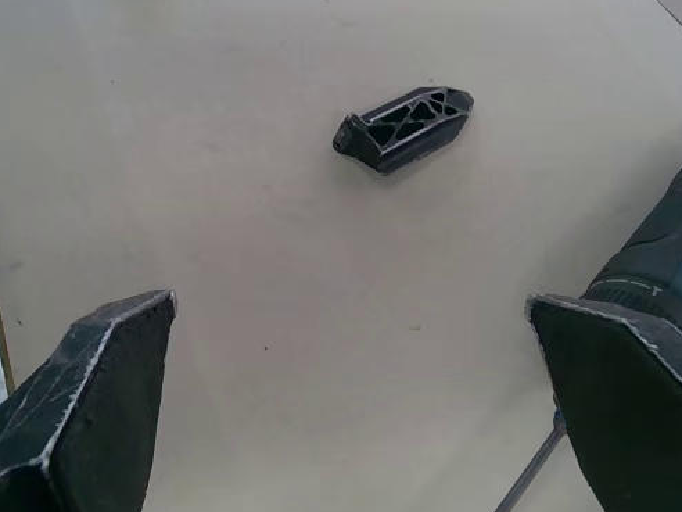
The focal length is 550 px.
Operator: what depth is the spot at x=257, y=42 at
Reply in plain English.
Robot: Somewhere near 23.3 cm.
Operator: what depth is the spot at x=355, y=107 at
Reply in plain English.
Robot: Somewhere near 22.4 cm.
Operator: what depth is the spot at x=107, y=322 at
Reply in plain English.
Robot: Somewhere near 7.5 cm.
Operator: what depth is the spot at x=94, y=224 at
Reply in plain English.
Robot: Somewhere near 17.5 cm.
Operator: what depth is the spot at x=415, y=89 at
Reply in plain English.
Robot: Somewhere near 23.6 cm.
